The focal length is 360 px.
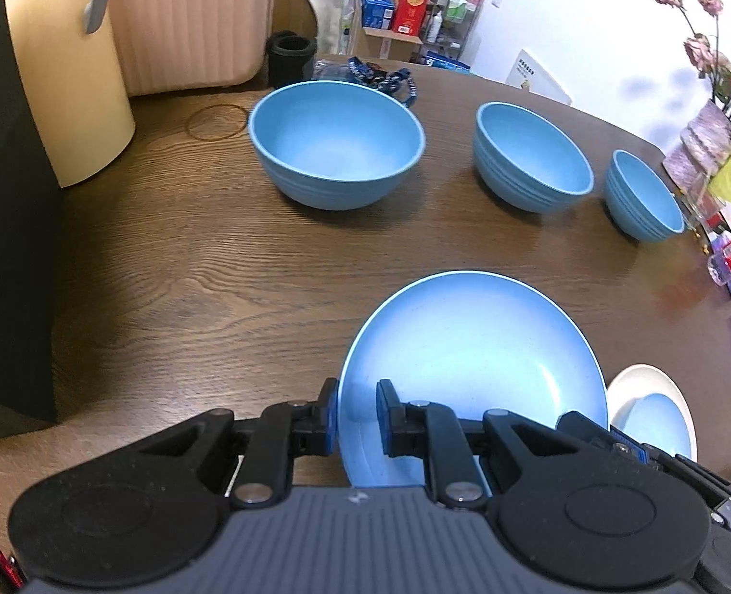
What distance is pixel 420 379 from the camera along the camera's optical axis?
0.560 feet

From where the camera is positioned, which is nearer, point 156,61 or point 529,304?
point 529,304

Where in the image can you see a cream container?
(68, 75)

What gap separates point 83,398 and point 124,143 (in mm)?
281

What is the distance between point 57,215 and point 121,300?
5.93 inches

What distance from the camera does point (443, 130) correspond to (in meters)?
0.427

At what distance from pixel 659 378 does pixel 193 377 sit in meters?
0.444

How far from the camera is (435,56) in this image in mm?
1662

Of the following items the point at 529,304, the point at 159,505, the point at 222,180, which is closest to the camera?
the point at 159,505

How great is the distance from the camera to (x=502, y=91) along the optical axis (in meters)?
0.542

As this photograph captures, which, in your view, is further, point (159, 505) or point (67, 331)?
point (67, 331)

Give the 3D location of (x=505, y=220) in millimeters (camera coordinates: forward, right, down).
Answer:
(367, 153, -84)

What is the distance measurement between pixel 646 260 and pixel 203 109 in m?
0.643

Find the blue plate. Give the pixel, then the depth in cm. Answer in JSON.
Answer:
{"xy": [477, 359], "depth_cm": 18.0}

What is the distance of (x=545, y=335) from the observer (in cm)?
17.8

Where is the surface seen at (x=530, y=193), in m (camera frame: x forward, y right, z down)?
(0.318, 0.163, -0.103)

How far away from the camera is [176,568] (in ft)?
0.117

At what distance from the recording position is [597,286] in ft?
1.165

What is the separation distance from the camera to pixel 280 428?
87mm
